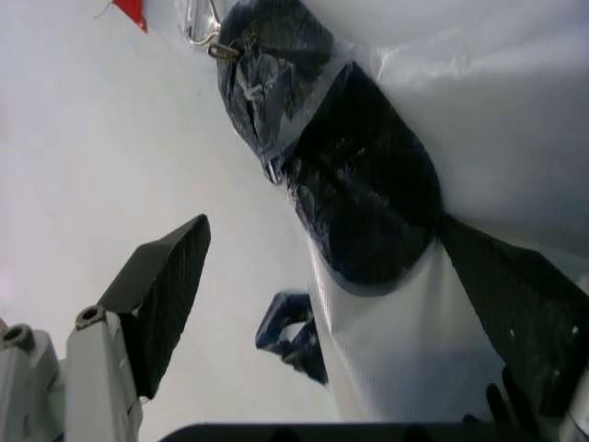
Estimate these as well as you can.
Of the spot at [566, 251] and the spot at [337, 36], the one nearer the lens is the spot at [566, 251].
The direct distance between the spot at [132, 91] and the spot at [566, 251] works out to 213 mm.
The camera depth at the spot at [90, 46] is 187 mm.
The spot at [318, 402] is at a depth of 205 mm.
Looking at the spot at [132, 91] and the spot at [182, 37], the camera sits closer to the spot at [182, 37].
From the viewpoint of this photo, the spot at [505, 214] is 94 mm away.
The distance from the spot at [337, 36] to the spot at [505, 214] is 73 mm.
Measured in 3D, the distance from the spot at [182, 37] to the spot at [318, 402] is 187 mm.
